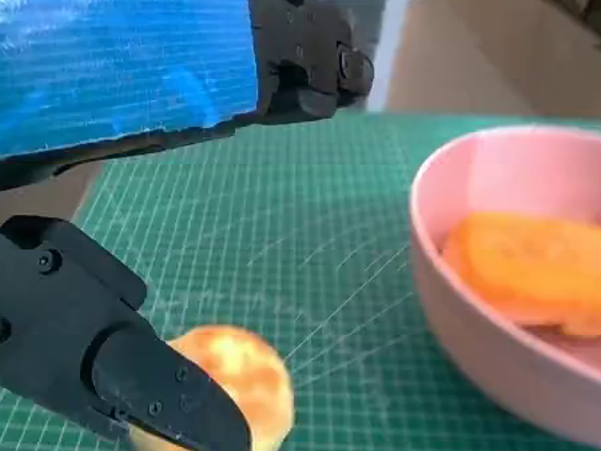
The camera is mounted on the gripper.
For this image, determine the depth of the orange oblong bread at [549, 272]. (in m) About 0.289 m.
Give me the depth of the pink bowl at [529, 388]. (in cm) About 21.2 cm.
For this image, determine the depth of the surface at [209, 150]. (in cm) About 45.8 cm.
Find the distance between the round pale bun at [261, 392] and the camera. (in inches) About 9.4 in.
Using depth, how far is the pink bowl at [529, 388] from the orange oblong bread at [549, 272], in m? About 0.096 m.
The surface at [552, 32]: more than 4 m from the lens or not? No.
